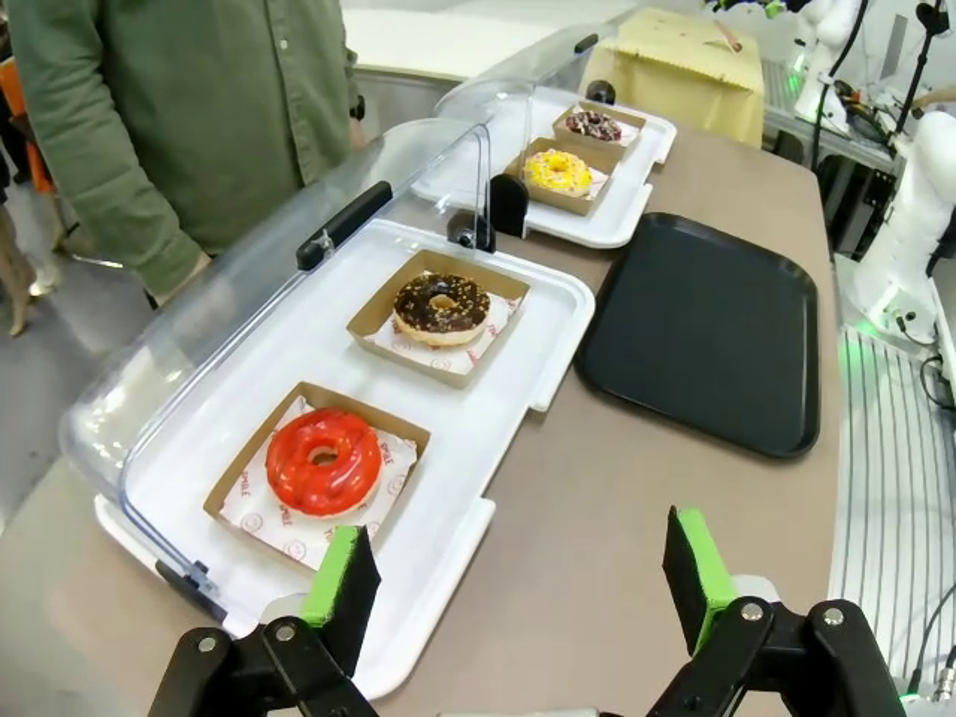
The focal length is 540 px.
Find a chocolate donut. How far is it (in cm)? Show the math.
Pixel: (439, 306)
Edges: (395, 309), (489, 309)
Size in the image = 489 - 395 = 94 px
Actual size ≈ 9.2 cm
Depth = focal length * actual size / size in the image = 540 * 9.2 / 94 = 52.9 cm
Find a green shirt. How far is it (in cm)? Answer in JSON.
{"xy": [184, 115], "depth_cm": 47.9}
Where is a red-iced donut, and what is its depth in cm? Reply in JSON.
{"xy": [317, 486], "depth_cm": 38.6}
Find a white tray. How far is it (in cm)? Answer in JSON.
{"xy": [303, 342], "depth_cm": 52.1}
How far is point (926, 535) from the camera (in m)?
0.537
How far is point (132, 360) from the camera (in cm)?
28.2
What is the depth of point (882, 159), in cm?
126.8
